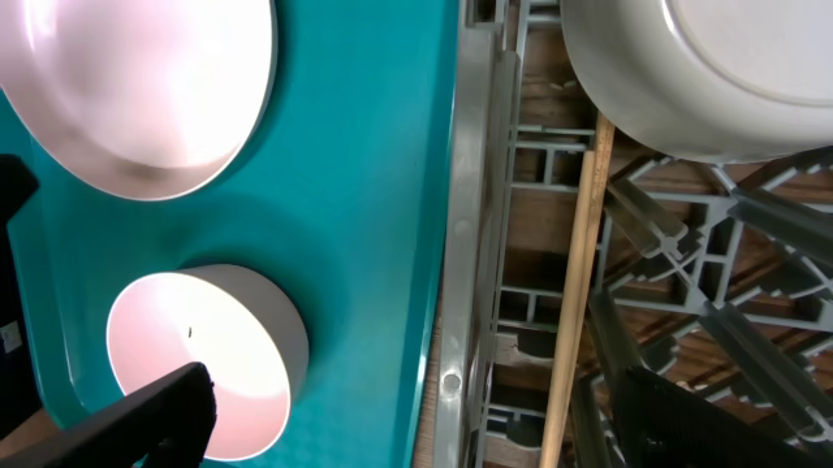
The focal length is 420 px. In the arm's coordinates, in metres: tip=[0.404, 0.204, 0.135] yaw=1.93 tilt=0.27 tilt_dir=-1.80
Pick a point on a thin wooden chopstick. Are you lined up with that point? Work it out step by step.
Thin wooden chopstick: at (573, 299)
Where the gripper would land: (440, 312)
Offset right in the image ≈ 0.048 m
Offset up in the image ≈ -0.018 m (measured parallel to the ground, though from here the point appears above the landing spot)
Image right, in the arm's axes = (cos(yaw), sin(yaw)) = (cos(1.93), sin(1.93)) = (-0.352, 0.936)
Image up, in the arm's axes = (-sin(yaw), cos(yaw)) = (-0.936, -0.352)
Move = offset right × image right + offset up × image up = 0.048 × (-0.352, 0.936) + (-0.018) × (-0.936, -0.352) = (0.000, 0.051) m
New position = tip + move = (0.404, 0.204) + (0.000, 0.051) = (0.404, 0.255) m
Distance to move = √(0.000² + 0.051²) = 0.051 m
Lined up (within 0.02 m)? 0.051 ≥ 0.02, so no
